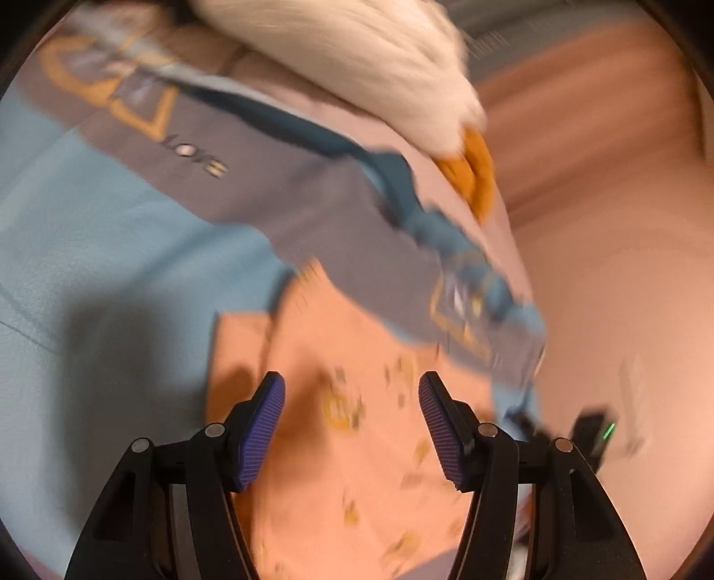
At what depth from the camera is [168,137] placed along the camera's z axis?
0.451 feet

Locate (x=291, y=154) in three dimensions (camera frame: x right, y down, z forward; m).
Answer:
(-0.064, -0.146, 0.231)

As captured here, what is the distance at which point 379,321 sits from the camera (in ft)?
0.807

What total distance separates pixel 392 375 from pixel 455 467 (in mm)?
162

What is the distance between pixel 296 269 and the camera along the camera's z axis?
0.196 metres

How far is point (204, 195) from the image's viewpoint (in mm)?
153

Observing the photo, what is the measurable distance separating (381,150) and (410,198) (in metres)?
0.070

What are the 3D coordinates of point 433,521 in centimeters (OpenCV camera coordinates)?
(7.6, 21.6, 20.3)

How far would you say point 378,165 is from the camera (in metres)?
0.270

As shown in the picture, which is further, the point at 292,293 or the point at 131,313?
the point at 292,293

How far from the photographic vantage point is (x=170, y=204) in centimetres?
13.2

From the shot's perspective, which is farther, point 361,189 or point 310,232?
point 361,189

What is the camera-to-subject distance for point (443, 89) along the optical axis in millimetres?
244

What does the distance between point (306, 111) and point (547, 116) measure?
0.903 metres

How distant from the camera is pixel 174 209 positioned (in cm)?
13.3

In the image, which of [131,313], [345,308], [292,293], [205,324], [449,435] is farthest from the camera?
[345,308]

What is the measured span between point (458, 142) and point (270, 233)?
387mm
